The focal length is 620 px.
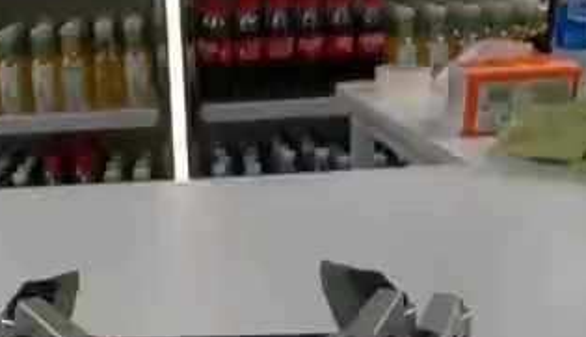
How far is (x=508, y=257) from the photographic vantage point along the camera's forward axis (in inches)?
19.88

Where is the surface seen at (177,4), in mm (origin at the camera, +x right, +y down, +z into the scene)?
(-234, -329, 1213)

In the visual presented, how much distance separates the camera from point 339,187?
2.170 feet

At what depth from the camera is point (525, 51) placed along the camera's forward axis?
3.026 ft

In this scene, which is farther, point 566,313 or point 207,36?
point 207,36

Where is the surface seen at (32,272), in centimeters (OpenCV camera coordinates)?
(-20.4, 8.2, 45.8)

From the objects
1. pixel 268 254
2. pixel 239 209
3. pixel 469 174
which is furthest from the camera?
pixel 469 174

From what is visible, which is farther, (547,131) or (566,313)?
(547,131)

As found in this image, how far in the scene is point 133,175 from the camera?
1.44 m

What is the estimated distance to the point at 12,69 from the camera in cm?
130.8

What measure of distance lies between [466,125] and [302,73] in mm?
644

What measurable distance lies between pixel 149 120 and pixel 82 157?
0.20 meters

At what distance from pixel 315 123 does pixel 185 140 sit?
1.399 ft

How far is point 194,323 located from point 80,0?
1398 millimetres

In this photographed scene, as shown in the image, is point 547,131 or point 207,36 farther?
point 207,36

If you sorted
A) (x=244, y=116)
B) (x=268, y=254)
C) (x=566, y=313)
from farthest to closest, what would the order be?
(x=244, y=116) → (x=268, y=254) → (x=566, y=313)

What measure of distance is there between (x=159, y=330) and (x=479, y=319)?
8.01 inches

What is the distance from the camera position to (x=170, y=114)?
1294 millimetres

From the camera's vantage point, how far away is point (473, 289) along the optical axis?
17.95 inches

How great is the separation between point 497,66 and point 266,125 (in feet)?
2.67

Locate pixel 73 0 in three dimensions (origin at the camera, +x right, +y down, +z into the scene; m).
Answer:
(-0.589, -0.450, 1.574)

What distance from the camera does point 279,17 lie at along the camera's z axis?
140.7 centimetres

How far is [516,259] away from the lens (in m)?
0.50
